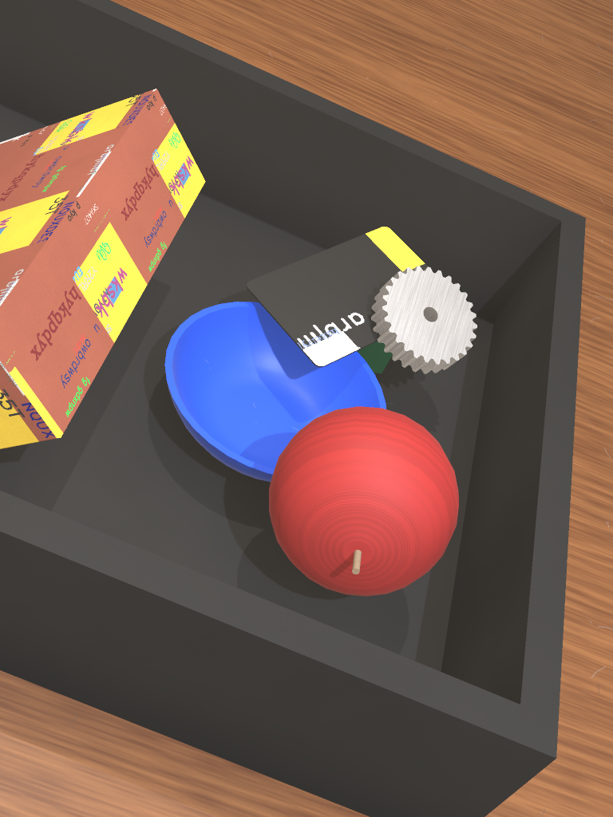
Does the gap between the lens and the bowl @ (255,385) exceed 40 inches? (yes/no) no
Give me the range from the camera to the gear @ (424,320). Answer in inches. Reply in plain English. Depth: 18.1 inches.
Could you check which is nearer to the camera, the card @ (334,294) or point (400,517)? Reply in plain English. Point (400,517), by the look of it.
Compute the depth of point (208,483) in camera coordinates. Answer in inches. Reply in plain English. I'd say 16.9 inches.
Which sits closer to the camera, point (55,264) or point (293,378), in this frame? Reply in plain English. Point (55,264) is closer to the camera.
